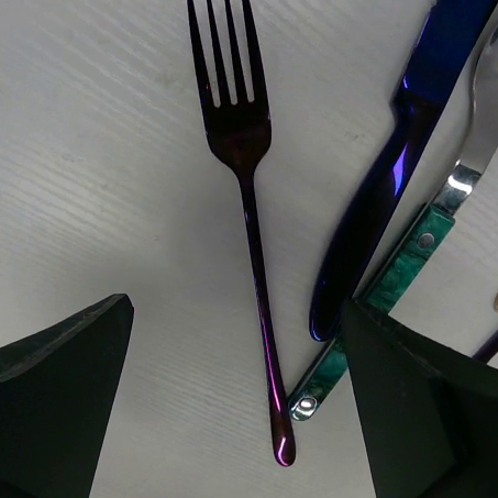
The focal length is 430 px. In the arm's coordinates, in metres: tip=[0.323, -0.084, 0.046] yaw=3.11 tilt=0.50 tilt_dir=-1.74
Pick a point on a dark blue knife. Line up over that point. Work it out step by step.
Dark blue knife: at (460, 13)
Spot straight below the gripper: (233, 270)
Gap right in the picture ≈ 0.074 m
Gap up in the picture ≈ 0.094 m
Picture right, in the arm's axes = (cos(yaw), sin(yaw)) = (cos(3.11), sin(3.11)) = (-1.000, 0.032)
Picture up, in the arm's axes = (-sin(yaw), cos(yaw)) = (-0.032, -1.000)
Move = gap right · picture right + gap up · picture up = 0.074 · (-1.000, 0.032) + 0.094 · (-0.032, -1.000) = (-0.077, -0.092) m
Goal = tip + move = (0.323, -0.084) + (-0.077, -0.092) = (0.246, -0.176) m
Length of the move = √((-0.077)² + (-0.092)²) = 0.120 m
Lined up before the move (within 0.02 m)? 0.120 ≥ 0.02, so no
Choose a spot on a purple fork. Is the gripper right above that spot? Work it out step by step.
Purple fork: at (238, 128)
Spot straight below the gripper: (233, 270)
Gap right in the picture ≈ 0.002 m
Gap up in the picture ≈ 0.057 m
Picture right, in the arm's axes = (cos(yaw), sin(yaw)) = (cos(3.11), sin(3.11)) = (-1.000, 0.032)
Picture up, in the arm's axes = (-sin(yaw), cos(yaw)) = (-0.032, -1.000)
Move = gap right · picture right + gap up · picture up = 0.002 · (-1.000, 0.032) + 0.057 · (-0.032, -1.000) = (-0.004, -0.057) m
Goal = tip + move = (0.323, -0.084) + (-0.004, -0.057) = (0.319, -0.141) m
Length of the move = √((-0.004)² + (-0.057)²) = 0.057 m
Lined up (within 0.02 m)? 0.057 ≥ 0.02, so no
